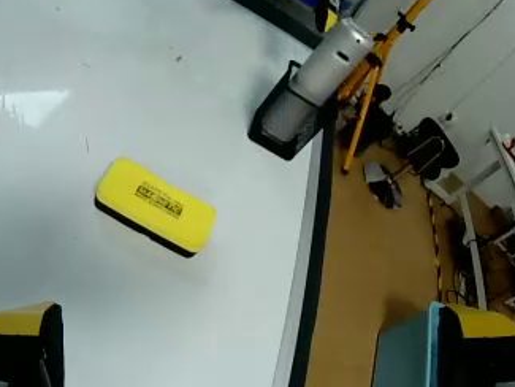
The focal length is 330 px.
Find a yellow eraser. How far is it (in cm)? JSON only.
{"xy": [149, 205], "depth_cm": 29.0}
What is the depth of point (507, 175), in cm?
169.2
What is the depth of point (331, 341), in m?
1.223
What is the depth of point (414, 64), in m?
2.328
